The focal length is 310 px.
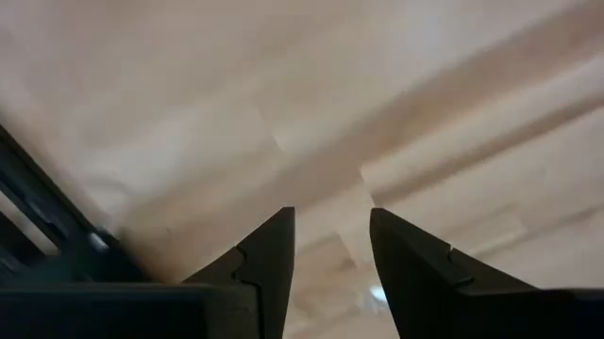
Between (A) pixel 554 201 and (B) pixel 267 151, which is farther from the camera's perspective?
(A) pixel 554 201

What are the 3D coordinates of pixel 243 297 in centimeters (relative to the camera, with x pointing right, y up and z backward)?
(-1.0, -2.1, -5.1)

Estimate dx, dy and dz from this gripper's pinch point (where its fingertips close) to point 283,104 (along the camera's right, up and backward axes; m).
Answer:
(-0.025, 0.069, -0.118)

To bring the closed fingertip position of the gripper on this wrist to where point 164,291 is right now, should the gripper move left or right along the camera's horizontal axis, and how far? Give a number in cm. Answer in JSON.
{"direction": "left", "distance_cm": 2.7}

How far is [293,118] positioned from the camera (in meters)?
0.232

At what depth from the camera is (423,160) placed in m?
0.251

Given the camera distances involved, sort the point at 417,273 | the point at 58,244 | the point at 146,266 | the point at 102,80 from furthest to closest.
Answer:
the point at 146,266 > the point at 58,244 > the point at 102,80 > the point at 417,273

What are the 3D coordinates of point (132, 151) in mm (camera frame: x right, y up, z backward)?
(-131, 16, -232)

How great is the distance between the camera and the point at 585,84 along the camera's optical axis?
23.6 centimetres

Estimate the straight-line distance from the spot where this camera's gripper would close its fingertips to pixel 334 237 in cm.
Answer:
16.9

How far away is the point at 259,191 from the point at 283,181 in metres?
0.022

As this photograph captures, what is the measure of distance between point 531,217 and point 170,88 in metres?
0.327

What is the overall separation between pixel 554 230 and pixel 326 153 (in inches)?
9.17

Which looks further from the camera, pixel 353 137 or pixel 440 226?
pixel 440 226

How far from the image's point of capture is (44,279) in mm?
229

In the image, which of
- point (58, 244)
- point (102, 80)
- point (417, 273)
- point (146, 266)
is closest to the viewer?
point (417, 273)

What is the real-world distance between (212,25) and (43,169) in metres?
0.171

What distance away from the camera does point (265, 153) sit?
0.240 meters

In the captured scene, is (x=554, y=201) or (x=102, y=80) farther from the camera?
(x=554, y=201)

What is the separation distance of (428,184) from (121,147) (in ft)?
0.815

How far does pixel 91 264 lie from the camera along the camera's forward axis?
239 millimetres

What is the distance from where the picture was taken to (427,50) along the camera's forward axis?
0.220 meters

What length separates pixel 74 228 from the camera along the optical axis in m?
0.239

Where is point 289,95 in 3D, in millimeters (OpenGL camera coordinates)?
(-11, 56, -225)

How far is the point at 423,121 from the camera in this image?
0.784 ft

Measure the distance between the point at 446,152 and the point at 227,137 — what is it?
6.93 inches

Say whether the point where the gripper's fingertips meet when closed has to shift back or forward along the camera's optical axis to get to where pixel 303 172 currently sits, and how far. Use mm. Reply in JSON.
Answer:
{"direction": "forward", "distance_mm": 138}
